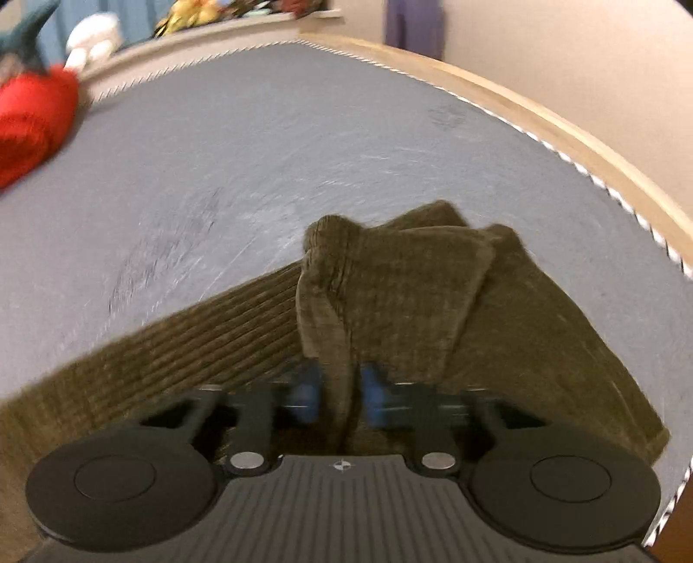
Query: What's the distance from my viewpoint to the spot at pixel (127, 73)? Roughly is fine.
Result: Approximately 79 cm
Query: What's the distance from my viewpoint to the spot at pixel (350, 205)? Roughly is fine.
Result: Approximately 28 cm
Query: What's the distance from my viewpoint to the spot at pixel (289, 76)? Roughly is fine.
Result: Approximately 62 cm
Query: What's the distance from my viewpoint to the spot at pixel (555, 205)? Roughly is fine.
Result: Approximately 29 cm
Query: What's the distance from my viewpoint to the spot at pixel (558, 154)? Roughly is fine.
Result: Approximately 37 cm
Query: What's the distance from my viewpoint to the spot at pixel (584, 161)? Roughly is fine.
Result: Approximately 34 cm
